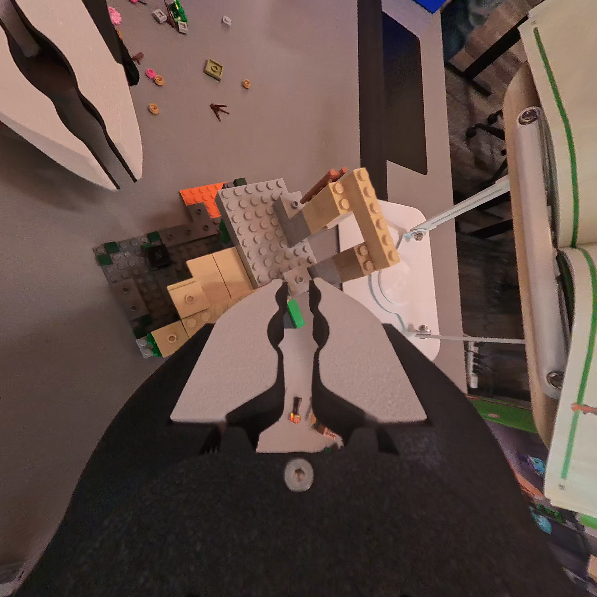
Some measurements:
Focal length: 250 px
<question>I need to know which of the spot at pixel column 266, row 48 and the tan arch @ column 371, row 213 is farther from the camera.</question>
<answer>The spot at pixel column 266, row 48.</answer>
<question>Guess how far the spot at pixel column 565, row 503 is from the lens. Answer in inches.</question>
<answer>6.4 in.</answer>
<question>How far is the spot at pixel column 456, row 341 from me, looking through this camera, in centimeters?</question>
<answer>39.2 cm.</answer>
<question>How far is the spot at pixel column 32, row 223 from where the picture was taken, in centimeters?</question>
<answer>18.7 cm.</answer>
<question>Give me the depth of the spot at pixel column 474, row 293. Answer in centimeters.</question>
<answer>160.8 cm.</answer>
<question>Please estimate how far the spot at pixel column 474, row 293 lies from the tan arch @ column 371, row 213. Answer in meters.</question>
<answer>1.848 m.</answer>
